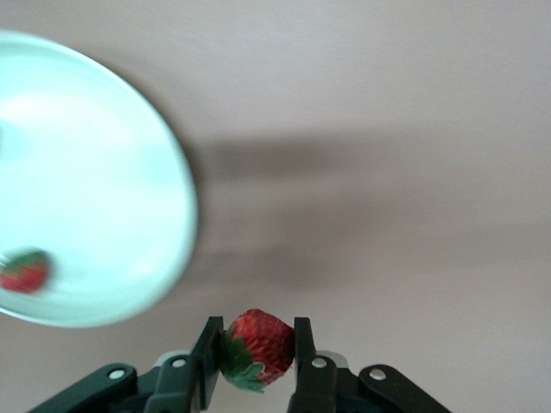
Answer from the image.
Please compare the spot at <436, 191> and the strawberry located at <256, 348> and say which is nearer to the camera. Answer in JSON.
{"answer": "strawberry located at <256, 348>"}

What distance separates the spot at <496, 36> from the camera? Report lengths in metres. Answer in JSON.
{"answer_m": 0.212}

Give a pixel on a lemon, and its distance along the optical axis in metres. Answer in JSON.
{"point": null, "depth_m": null}

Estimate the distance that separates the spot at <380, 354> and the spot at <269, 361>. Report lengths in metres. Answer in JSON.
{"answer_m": 0.194}

